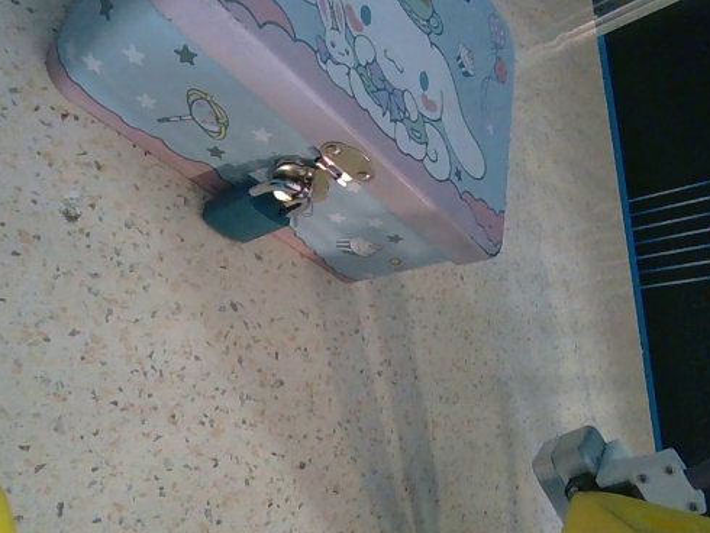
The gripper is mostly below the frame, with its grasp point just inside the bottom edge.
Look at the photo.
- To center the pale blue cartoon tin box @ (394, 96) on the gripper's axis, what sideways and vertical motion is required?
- 1.4 in right / 2.0 in up
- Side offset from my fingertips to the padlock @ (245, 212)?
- 0.6 in left
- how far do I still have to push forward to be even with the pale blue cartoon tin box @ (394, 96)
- approximately 5.4 in
